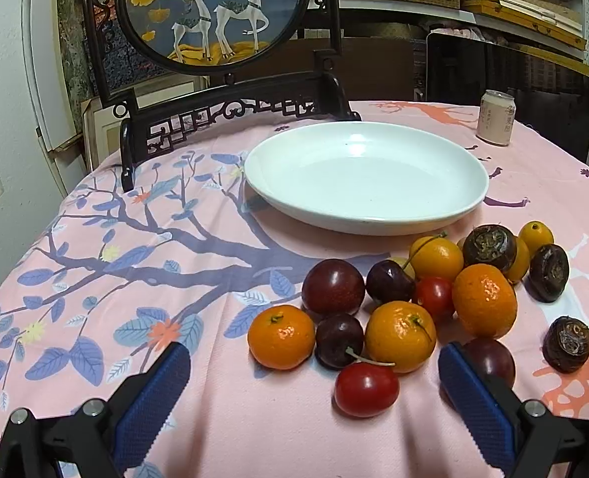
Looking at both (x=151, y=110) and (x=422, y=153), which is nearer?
(x=422, y=153)

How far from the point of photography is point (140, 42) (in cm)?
33.3

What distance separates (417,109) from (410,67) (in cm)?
63.9

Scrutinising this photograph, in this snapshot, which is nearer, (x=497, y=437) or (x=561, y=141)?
(x=497, y=437)

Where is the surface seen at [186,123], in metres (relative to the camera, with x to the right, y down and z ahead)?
(-0.176, -0.188, 0.449)

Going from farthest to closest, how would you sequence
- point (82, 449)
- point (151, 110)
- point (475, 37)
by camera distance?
point (475, 37) > point (151, 110) > point (82, 449)

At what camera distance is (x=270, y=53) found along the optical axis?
0.436 meters

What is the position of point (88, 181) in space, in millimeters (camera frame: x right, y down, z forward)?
(-338, -98, 416)

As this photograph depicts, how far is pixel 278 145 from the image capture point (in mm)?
367

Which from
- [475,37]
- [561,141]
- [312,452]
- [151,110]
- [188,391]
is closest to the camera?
[312,452]

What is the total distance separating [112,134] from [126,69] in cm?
32.1

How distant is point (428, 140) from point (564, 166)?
0.916ft

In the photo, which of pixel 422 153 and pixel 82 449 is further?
pixel 422 153

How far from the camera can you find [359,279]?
18.2 centimetres

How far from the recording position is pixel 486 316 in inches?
5.21

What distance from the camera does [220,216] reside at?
295mm

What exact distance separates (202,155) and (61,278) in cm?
26.2

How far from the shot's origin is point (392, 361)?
142mm

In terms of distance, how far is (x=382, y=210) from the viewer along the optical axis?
27.5cm

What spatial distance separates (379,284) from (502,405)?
11.6 cm

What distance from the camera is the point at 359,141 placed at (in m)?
0.400

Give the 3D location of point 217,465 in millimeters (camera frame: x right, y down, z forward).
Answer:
(-42, 115, 122)

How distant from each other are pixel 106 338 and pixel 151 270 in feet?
0.244
